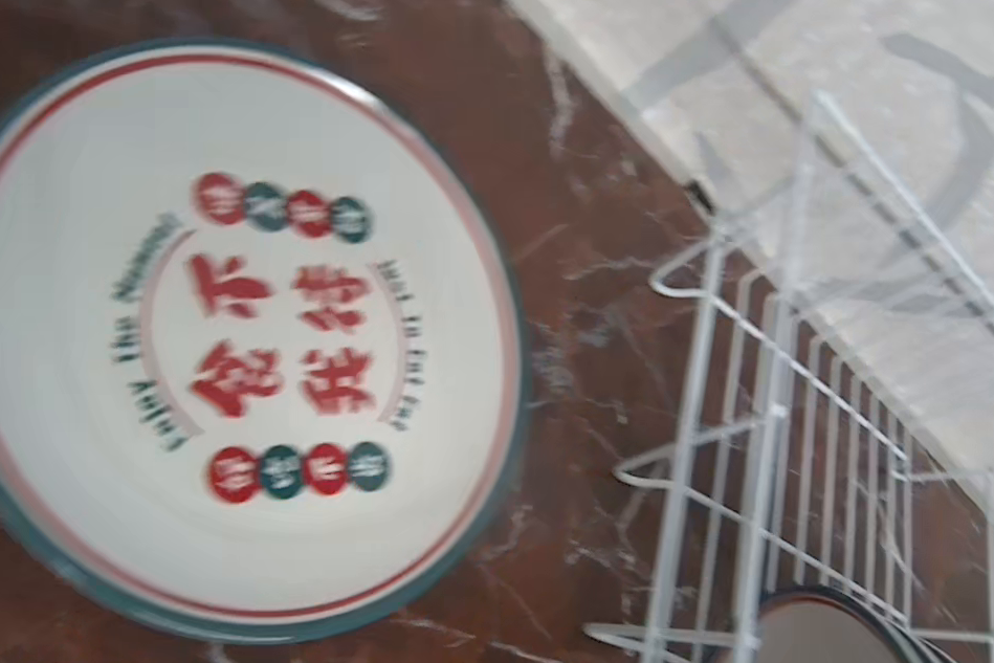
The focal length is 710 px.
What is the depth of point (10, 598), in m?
0.21
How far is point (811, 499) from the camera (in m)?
0.47
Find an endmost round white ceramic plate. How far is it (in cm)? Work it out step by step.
Position in the image: (225, 315)
Edge pixels: (227, 43), (227, 639)
Apparent size = 639 − 43 = 596 px
Physical size ≈ 19.2 cm
Distance from the camera = focal length × physical size / apparent size = 710 × 19.2 / 596 = 22.9 cm
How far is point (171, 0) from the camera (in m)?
0.27
